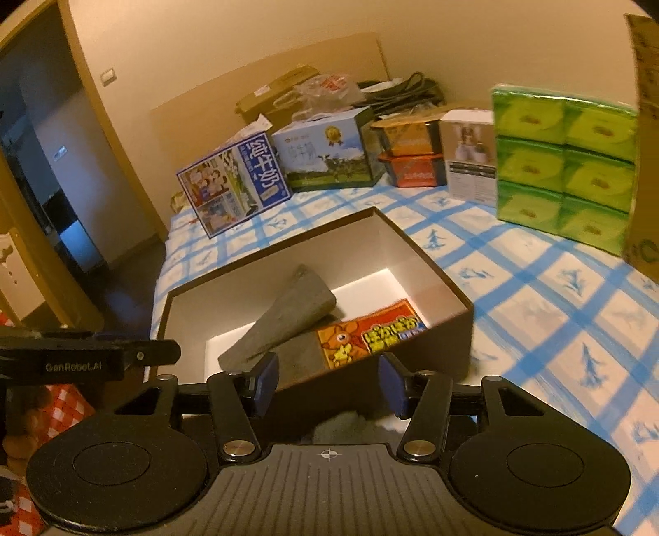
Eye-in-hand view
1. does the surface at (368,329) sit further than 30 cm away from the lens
Yep
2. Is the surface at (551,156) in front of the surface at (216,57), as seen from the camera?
Yep
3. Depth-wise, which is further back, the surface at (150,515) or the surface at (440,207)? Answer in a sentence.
The farther one is the surface at (440,207).
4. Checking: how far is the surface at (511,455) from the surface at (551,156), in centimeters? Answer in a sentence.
The distance is about 51.4 cm.
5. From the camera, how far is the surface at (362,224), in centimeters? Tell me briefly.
44.8 cm from the camera.
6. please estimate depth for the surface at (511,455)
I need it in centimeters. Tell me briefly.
4.8 cm, roughly.
